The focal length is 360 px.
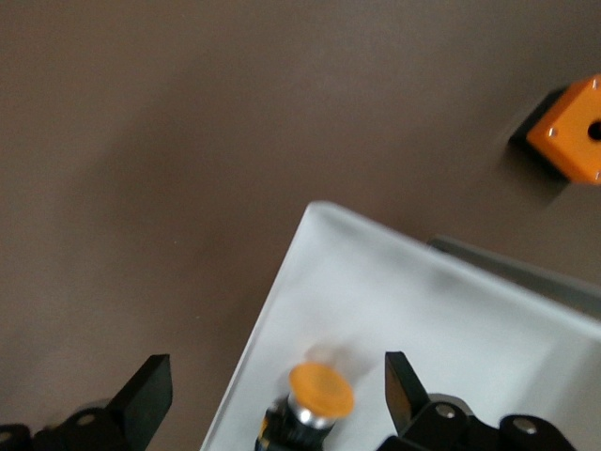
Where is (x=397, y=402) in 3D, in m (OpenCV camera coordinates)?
(0.034, 0.063, 0.129)

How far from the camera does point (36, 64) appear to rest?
15.48 inches

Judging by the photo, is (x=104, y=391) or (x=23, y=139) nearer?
(x=23, y=139)

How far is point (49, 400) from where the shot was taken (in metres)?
0.454

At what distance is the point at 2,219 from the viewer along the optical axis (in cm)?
41.9

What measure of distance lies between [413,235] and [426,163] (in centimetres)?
8.4

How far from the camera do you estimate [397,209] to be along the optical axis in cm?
42.1

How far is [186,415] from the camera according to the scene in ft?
1.504

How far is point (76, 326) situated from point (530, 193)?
1.851 feet

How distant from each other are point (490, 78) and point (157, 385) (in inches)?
17.12

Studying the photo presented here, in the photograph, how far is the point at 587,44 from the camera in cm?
39.4

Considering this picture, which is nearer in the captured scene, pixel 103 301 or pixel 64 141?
pixel 64 141

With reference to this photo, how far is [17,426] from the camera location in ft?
0.333

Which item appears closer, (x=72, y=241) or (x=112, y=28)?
(x=112, y=28)

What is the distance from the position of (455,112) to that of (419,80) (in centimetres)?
5.5

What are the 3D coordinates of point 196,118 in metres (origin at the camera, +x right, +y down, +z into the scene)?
(-0.118, -0.120, 0.404)

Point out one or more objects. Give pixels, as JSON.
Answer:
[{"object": "yellow button", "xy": [318, 394]}, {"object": "drawer floor", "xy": [423, 311]}]

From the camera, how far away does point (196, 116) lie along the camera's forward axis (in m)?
0.403
